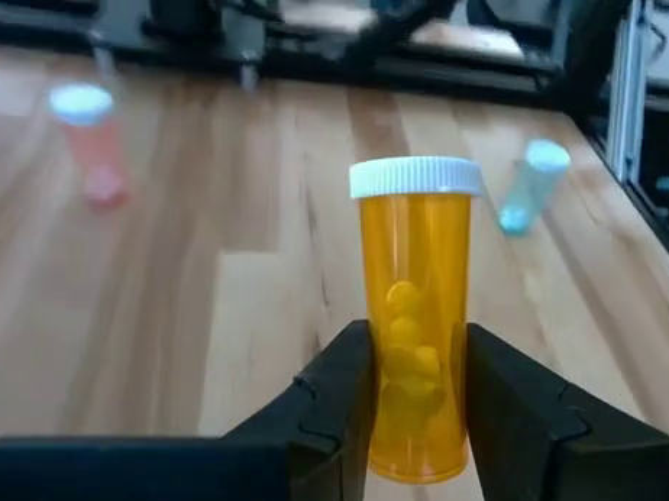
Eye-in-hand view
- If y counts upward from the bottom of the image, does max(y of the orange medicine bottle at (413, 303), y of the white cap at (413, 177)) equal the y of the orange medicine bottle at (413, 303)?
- No
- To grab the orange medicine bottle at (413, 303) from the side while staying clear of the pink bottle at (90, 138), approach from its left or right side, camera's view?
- Right
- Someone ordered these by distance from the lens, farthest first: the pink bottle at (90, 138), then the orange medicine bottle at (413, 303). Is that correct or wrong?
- Correct
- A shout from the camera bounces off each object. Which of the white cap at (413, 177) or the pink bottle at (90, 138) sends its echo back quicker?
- The white cap
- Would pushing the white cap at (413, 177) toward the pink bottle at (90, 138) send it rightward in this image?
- No
